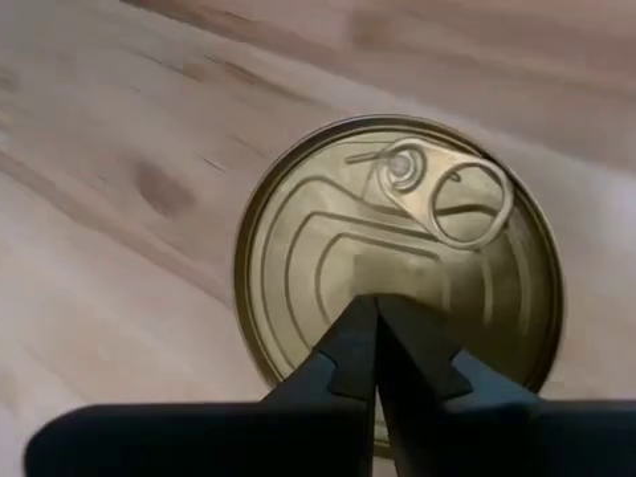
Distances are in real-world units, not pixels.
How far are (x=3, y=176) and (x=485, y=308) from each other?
23.4 cm

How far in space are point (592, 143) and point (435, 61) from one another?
0.163ft

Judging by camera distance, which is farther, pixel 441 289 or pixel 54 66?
pixel 54 66

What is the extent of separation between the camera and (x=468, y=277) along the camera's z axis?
0.12 meters

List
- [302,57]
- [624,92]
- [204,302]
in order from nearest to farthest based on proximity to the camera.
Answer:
1. [624,92]
2. [302,57]
3. [204,302]

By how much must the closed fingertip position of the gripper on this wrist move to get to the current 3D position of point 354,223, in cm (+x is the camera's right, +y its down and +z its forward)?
(-0.5, -2.3, 1.8)

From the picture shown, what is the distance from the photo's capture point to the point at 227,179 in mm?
162

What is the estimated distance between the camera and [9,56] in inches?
8.30

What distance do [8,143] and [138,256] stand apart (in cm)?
9.8

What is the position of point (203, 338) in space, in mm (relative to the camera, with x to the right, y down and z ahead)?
(-45, 40, 174)

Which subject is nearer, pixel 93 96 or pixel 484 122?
pixel 484 122

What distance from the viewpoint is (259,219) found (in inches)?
5.57

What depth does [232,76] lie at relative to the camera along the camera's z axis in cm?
15.8

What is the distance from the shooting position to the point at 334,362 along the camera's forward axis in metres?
0.07

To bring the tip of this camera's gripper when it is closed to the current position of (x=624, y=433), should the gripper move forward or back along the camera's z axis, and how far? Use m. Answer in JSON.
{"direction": "back", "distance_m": 0.074}

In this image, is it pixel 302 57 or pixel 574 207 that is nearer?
pixel 574 207

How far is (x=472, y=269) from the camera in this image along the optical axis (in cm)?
11.4

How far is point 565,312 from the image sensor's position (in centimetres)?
11.4

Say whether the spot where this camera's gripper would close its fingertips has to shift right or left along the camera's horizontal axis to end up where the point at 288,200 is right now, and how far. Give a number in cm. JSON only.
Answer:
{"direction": "left", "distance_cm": 2.5}

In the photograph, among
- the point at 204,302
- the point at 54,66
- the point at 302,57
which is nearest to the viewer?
the point at 302,57

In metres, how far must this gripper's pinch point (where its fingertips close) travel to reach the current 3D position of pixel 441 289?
0.02

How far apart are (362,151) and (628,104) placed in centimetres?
7.0

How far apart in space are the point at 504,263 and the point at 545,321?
0.068 ft

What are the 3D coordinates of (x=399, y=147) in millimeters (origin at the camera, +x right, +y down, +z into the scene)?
(23, -26, 122)

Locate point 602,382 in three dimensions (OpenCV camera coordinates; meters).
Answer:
(0.078, 0.040, 0.114)

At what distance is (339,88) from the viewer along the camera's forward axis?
0.460 ft

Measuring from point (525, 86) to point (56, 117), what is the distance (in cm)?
19.6
